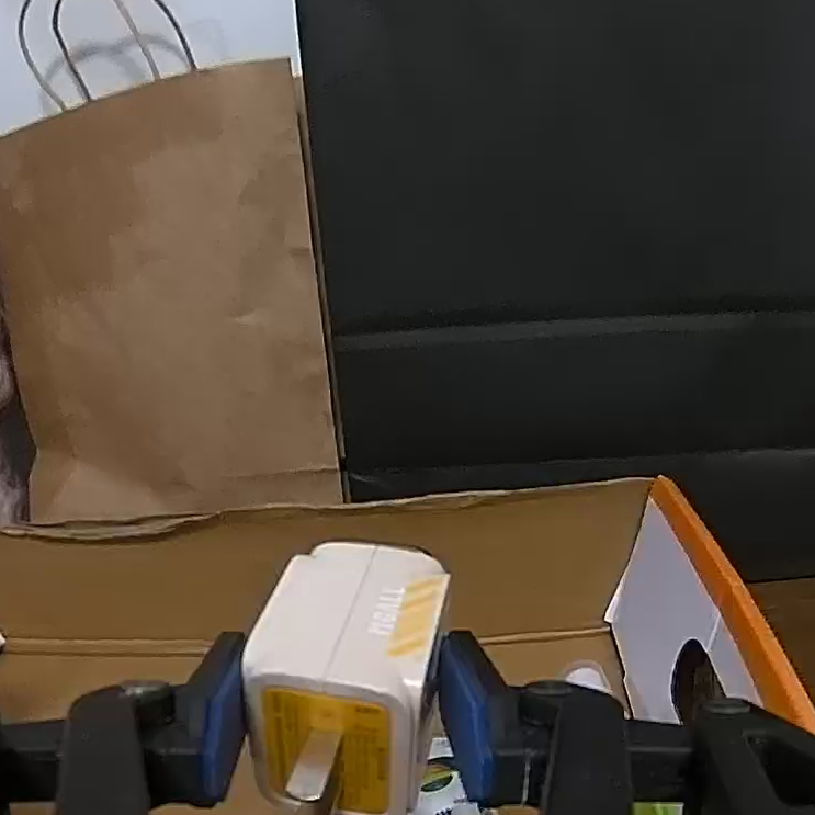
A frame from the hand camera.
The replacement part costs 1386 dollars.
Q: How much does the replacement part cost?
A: The replacement part costs 1386 dollars.
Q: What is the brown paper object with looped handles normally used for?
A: Carrying shopping or other items
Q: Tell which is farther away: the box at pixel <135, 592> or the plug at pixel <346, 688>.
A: box
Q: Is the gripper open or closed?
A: Partly open, closed around an object
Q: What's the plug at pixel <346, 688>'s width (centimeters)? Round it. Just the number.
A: 3
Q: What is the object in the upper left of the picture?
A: It is a brown paper bag with handles.
